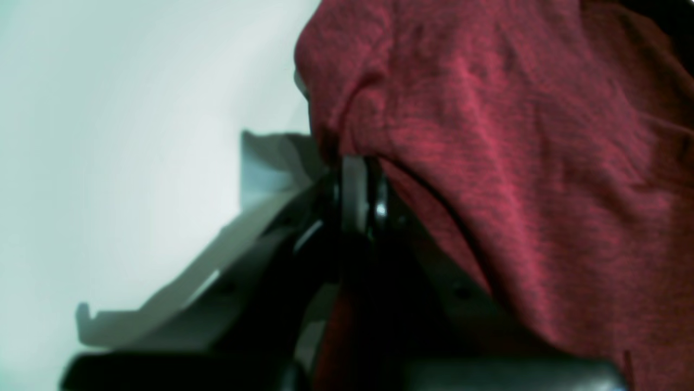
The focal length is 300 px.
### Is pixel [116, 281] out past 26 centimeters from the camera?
no

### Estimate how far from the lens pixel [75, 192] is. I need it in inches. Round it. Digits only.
4

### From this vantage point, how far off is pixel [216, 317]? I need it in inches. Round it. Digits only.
2

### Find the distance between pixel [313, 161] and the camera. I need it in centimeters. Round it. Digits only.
12

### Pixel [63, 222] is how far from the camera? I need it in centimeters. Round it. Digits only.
11

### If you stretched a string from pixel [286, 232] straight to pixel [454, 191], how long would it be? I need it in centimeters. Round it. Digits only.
7

